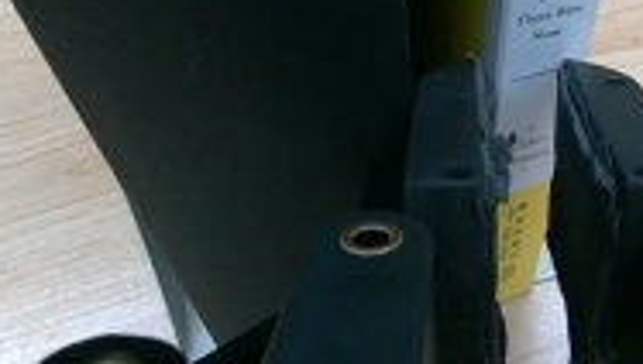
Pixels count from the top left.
Which is farther out, the point at (173, 286) or the point at (22, 221)?
Answer: The point at (22, 221).
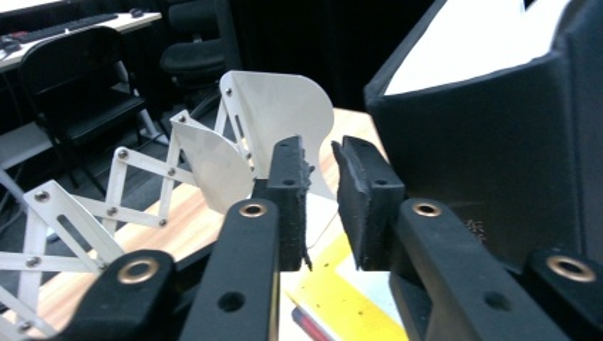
Which is farther out, the point at (367, 134) or the point at (36, 135)?
Answer: The point at (36, 135).
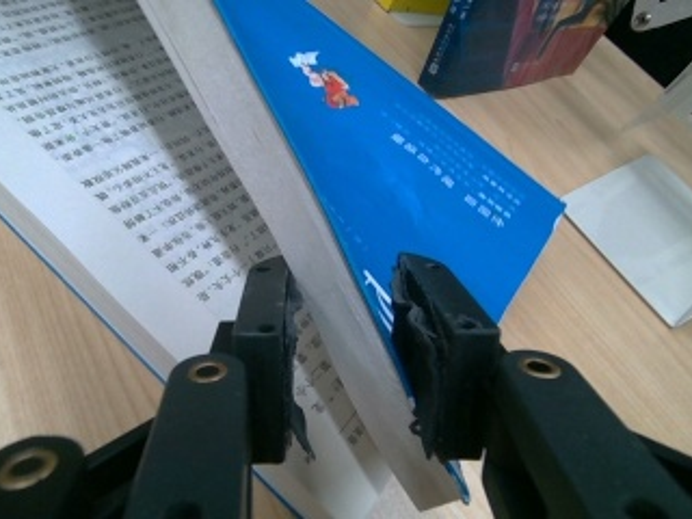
Which is farther out, the point at (111, 466) or the point at (608, 74)?
Answer: The point at (608, 74).
